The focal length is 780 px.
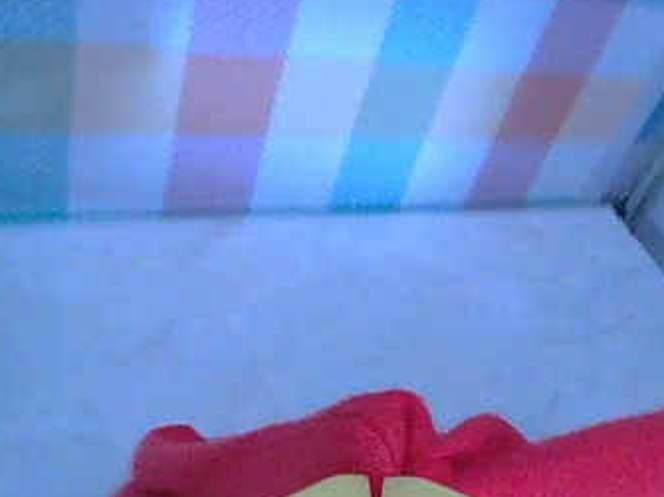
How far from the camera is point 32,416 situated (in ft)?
1.819

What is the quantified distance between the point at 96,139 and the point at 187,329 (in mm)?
184

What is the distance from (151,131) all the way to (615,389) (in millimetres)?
487

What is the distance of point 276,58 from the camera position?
680 mm

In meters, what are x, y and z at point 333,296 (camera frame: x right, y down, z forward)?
(0.002, 0.043, 0.719)

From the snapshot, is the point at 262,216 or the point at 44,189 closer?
the point at 44,189

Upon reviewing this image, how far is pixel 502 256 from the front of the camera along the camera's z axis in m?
0.828

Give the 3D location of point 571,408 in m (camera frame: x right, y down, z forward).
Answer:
(0.215, 0.144, 0.691)

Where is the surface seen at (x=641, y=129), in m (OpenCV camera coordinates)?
(0.375, -0.144, 0.921)

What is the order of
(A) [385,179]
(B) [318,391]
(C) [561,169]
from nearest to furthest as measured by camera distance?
(B) [318,391] < (A) [385,179] < (C) [561,169]

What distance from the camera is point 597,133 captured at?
2.949 feet

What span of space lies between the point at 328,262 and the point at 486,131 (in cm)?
23.6

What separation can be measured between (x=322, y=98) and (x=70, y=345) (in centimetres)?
31.1

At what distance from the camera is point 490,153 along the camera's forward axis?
858 mm

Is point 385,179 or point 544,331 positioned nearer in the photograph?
point 544,331

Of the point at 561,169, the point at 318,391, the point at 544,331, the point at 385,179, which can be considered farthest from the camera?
the point at 561,169

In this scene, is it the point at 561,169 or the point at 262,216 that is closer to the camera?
the point at 262,216

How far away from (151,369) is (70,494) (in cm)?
11.5

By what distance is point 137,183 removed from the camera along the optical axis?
2.382ft

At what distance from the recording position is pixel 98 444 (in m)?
0.551

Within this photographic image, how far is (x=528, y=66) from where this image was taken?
2.578 feet

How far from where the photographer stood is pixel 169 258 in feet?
2.294

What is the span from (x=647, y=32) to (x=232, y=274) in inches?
19.94
